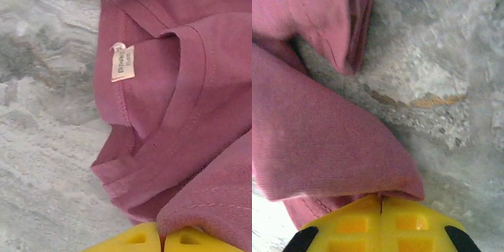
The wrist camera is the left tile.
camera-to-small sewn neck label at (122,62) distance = 24.5cm
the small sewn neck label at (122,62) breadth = 1.6cm
